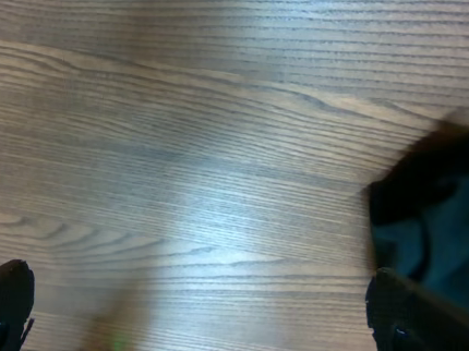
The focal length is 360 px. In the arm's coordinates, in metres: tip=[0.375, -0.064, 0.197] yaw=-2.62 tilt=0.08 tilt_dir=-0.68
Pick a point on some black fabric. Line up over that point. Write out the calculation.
Black fabric: at (459, 203)
Spot straight below the gripper: (209, 103)
Offset right in the image ≈ 0.203 m
Offset up in the image ≈ -0.072 m
Image right, in the arm's axes = (cos(yaw), sin(yaw)) = (cos(-2.62), sin(-2.62)) = (-0.867, -0.498)
Image up, in the arm's axes = (-sin(yaw), cos(yaw)) = (0.498, -0.867)
Move = offset right * image right + offset up * image up = 0.203 * (-0.867, -0.498) + (-0.072) * (0.498, -0.867) = (-0.212, -0.039) m
Target = tip + move = (0.375, -0.064) + (-0.212, -0.039) = (0.163, -0.103) m
Distance to move = sqrt((-0.212)^2 + (-0.039)^2) = 0.216 m
Lined up already (within 0.02 m)? 0.216 >= 0.02, so no
